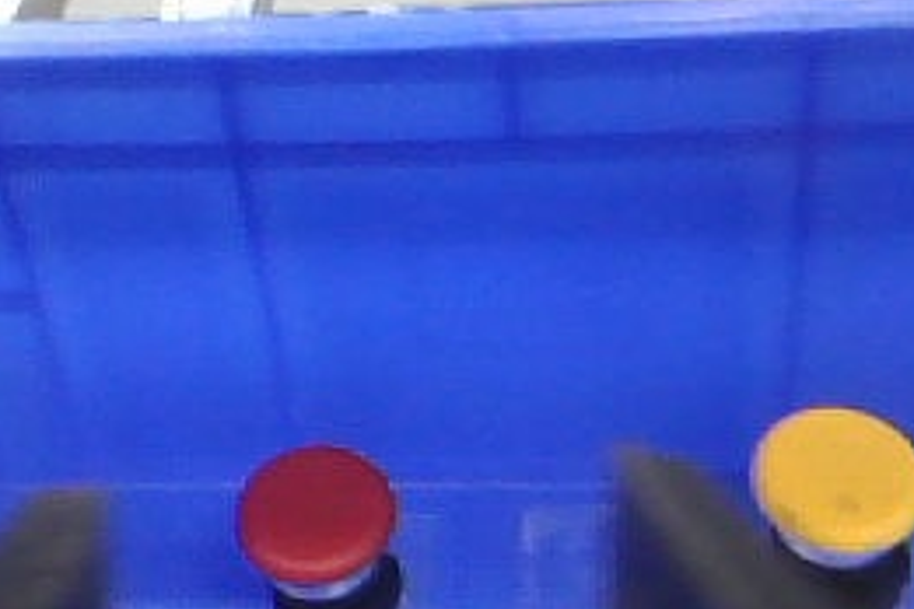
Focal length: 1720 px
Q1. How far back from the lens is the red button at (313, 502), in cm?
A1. 41.0

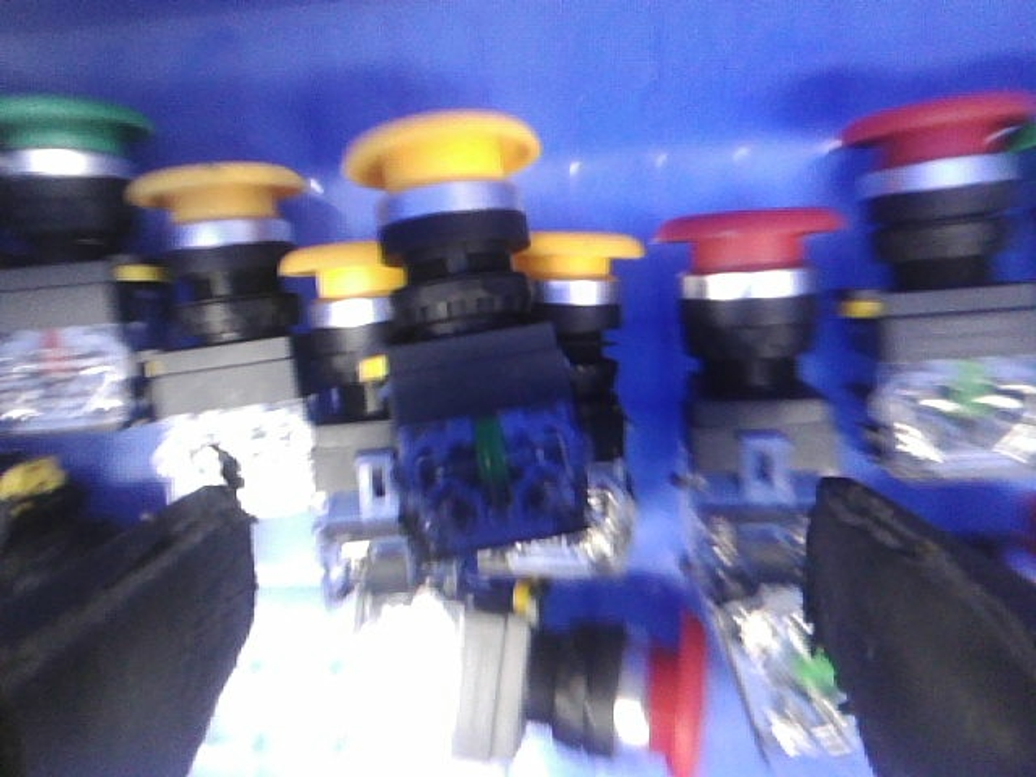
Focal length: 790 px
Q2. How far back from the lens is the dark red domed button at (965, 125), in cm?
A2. 15.5

